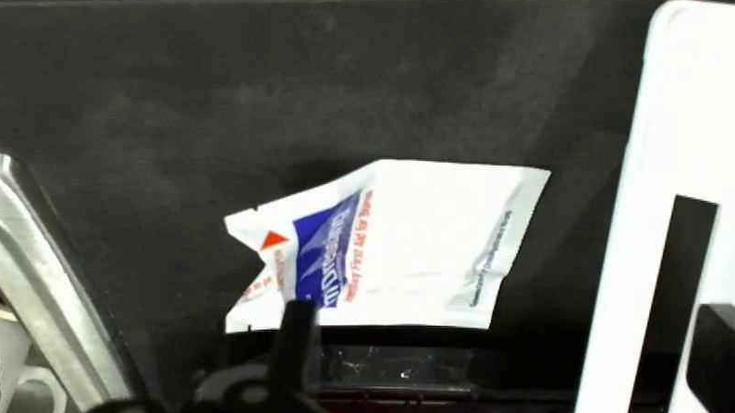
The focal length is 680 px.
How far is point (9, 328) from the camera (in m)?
0.54
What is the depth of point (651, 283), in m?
0.24
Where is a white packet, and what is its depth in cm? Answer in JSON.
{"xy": [392, 244], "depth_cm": 31.2}
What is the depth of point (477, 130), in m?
0.27
